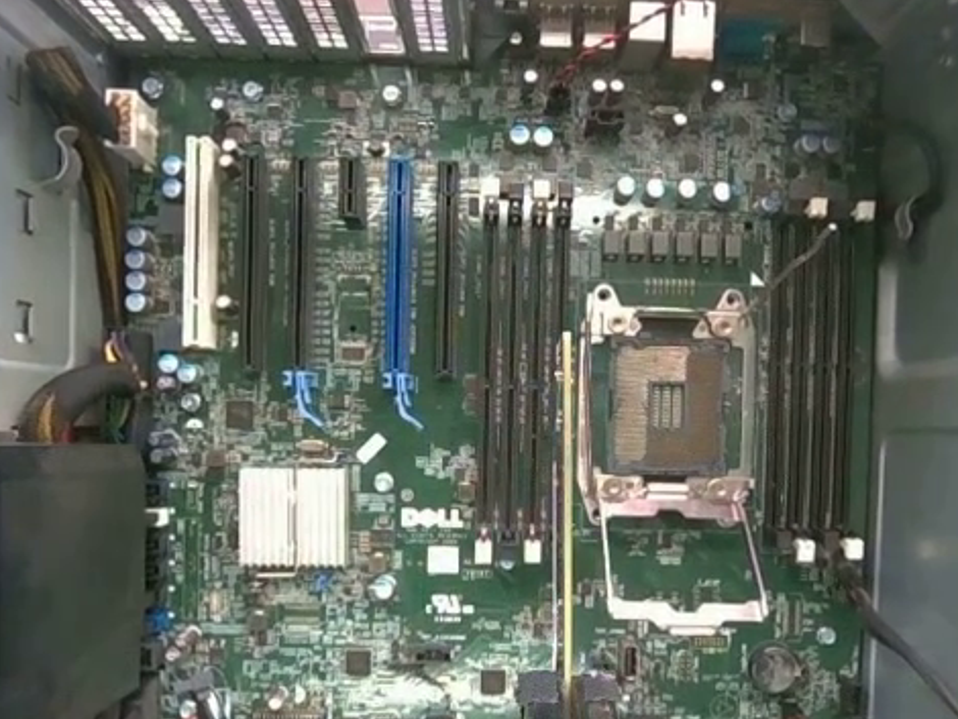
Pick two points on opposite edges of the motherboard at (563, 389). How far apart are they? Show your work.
Real span ≈ 30.8 cm
Edge pixels: (157, 398), (867, 383)
Span in pixels = √((867 - 157)² + (398 - 383)²) = 710 px
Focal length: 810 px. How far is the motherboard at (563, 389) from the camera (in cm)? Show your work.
Distance from the camera = focal length × real span / span in pixels = 810 × 30.8 / 710 = 35.1 cm
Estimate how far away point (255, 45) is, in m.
0.328
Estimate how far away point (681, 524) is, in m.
0.353
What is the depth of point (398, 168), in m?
0.339
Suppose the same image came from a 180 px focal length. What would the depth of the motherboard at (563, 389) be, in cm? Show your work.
Distance from the camera = focal length × real span / span in pixels = 180 × 30.8 / 710 = 7.8 cm
